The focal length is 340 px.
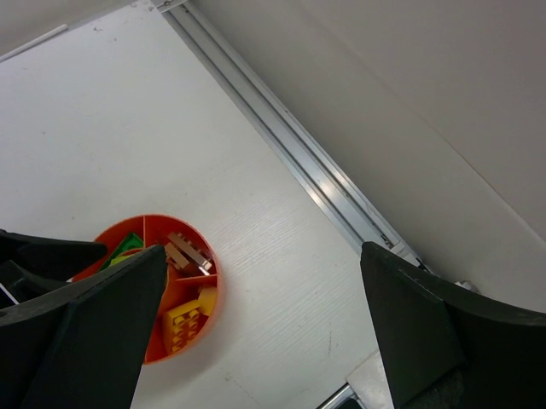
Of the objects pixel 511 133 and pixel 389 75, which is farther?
pixel 389 75

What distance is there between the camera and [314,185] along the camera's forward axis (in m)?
0.504

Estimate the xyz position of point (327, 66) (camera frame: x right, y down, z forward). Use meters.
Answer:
(0.068, -0.182, 0.435)

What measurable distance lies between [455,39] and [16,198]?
559mm

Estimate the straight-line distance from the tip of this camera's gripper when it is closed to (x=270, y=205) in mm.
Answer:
320

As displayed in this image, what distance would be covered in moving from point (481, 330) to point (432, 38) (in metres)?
0.307

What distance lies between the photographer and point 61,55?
0.557 metres

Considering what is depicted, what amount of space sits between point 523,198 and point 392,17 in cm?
20.8

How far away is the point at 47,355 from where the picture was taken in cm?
7.2

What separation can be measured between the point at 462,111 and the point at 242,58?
1.296 feet

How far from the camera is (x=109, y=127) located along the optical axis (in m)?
0.508

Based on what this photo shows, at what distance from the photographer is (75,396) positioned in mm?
82

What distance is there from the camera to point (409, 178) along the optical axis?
417 mm

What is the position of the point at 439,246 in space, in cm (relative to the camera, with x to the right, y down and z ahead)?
(21.3, 5.1, 43.2)

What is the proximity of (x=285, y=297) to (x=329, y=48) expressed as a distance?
1.035 feet

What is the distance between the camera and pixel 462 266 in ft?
1.376

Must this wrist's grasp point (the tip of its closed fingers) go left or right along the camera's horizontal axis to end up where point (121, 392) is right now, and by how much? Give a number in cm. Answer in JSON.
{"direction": "left", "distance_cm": 4.3}

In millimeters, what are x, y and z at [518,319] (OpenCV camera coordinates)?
(46, 21, 63)

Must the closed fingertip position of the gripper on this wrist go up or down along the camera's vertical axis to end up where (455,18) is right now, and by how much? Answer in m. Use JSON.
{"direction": "up", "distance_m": 0.173}

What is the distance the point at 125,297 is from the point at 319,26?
402 mm

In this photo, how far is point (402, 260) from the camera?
0.384ft

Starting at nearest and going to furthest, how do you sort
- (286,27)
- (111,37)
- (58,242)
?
(58,242)
(286,27)
(111,37)

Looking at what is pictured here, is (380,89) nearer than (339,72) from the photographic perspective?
Yes

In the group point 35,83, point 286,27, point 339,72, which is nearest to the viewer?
point 339,72

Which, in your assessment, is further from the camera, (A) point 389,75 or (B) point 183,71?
(B) point 183,71

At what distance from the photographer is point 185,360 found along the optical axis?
39.6cm

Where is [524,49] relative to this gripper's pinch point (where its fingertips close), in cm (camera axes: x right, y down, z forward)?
(18.9, -13.5, 9.6)
